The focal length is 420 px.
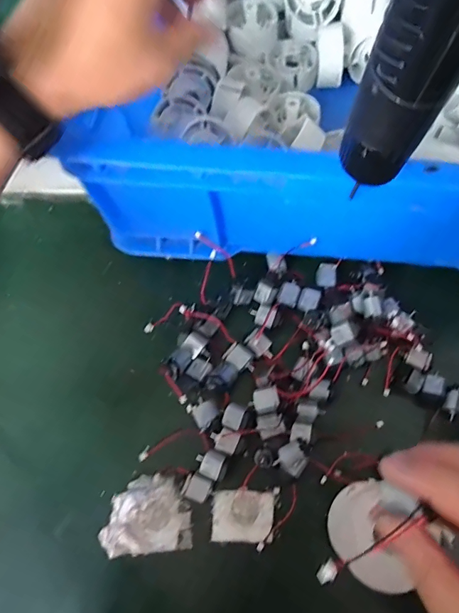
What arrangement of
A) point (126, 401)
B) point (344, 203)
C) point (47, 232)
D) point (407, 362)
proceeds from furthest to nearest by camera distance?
point (47, 232) > point (126, 401) > point (407, 362) > point (344, 203)

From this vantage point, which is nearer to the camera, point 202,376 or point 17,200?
point 202,376

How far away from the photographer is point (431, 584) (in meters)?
0.15

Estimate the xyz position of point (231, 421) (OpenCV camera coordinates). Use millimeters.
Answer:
(5, 93, 328)

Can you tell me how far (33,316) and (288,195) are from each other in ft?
0.83

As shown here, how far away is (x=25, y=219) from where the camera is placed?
427 mm

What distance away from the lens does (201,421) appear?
1.088 ft

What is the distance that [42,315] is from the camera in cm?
40.0

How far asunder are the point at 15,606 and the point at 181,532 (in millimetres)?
129

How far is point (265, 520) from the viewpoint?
310 mm

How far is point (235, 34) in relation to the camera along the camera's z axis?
449 mm

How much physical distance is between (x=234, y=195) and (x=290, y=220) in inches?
1.85

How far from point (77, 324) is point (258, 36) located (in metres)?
0.34

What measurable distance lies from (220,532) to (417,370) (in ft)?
0.67

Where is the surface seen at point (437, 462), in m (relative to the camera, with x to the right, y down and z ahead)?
(0.085, 0.064, 0.155)

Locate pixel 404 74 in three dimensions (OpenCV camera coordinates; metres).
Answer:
(0.061, -0.078, 0.142)

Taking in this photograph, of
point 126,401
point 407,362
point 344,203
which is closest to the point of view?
point 344,203

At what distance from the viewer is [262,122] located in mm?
403

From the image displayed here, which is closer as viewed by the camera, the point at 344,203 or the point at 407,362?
the point at 344,203

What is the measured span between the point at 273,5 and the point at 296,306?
32.3 cm

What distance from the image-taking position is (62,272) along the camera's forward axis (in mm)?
418

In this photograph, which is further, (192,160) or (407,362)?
(407,362)

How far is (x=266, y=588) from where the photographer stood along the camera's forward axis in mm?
391
